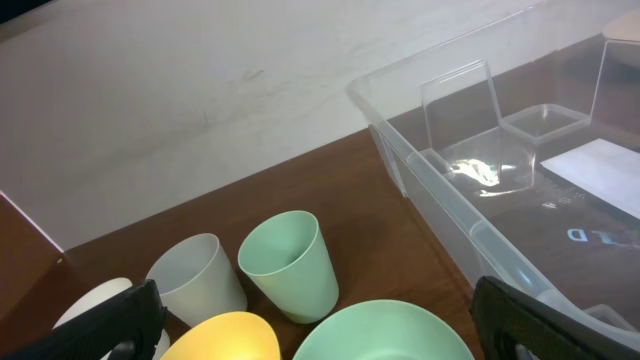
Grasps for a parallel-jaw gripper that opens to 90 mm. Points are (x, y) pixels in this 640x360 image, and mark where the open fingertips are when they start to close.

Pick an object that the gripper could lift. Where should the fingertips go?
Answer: [[248, 291], [333, 237]]

